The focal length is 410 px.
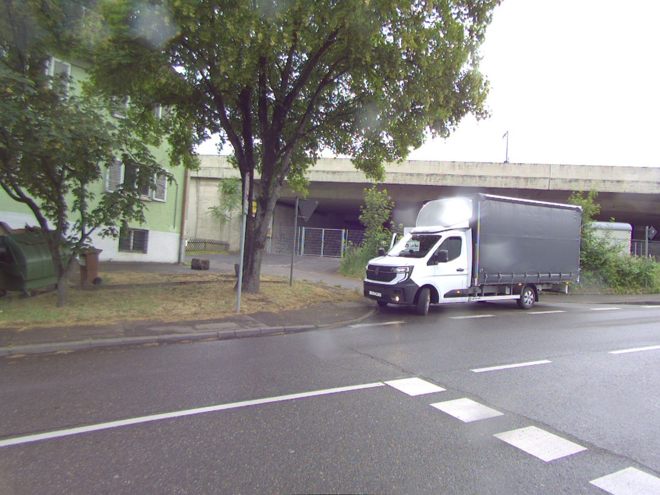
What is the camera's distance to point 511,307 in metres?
12.3

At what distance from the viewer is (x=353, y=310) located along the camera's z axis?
33.9 feet

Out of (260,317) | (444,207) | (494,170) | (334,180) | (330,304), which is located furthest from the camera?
(334,180)

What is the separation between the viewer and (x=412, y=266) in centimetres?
1043

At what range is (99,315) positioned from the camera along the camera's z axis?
8191mm

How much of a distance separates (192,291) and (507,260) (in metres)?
9.05

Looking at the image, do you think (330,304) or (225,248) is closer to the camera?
(330,304)

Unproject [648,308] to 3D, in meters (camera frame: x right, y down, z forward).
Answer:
(9.82, 1.81, 12.44)

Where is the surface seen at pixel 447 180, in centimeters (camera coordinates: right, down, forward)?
(859, -466, 2959)

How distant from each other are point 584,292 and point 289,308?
44.0 feet

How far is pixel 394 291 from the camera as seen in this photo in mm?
10465

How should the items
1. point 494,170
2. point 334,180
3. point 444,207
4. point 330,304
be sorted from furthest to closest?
point 334,180 → point 494,170 → point 444,207 → point 330,304

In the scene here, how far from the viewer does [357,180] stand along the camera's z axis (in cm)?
3073

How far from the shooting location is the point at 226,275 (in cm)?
1388

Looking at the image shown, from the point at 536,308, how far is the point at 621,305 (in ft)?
11.2

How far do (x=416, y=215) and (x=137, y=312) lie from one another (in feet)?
26.6

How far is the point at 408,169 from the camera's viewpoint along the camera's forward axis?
98.2 ft

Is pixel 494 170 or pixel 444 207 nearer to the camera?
pixel 444 207

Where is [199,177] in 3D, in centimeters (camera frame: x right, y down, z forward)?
(-1045, -539, 3275)

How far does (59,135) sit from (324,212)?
3851 cm

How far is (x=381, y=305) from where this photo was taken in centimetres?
1161

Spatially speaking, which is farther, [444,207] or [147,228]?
[147,228]

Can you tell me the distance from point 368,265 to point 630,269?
14.3 meters
